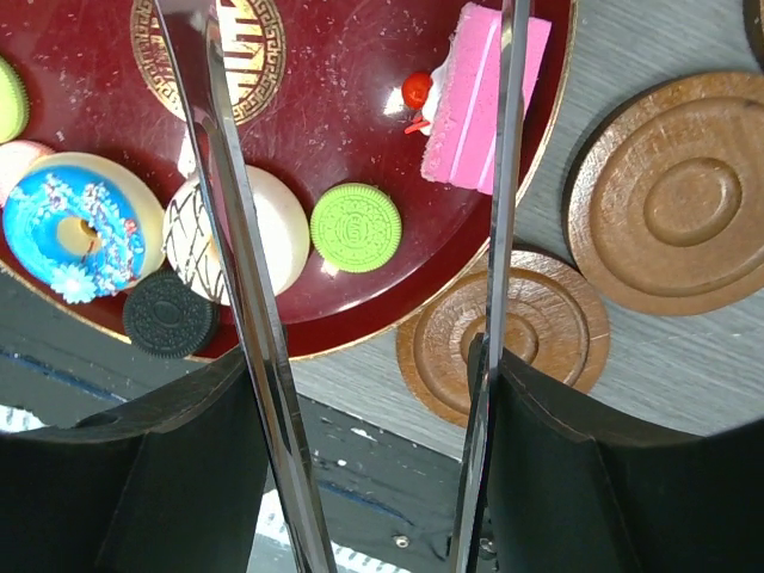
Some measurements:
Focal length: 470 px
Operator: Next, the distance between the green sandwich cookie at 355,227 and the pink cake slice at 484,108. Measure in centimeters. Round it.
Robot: 8 cm
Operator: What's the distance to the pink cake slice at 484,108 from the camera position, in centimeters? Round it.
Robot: 18 cm
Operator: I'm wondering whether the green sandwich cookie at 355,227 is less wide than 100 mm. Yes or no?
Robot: Yes
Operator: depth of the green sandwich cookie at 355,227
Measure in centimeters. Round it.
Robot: 22 cm
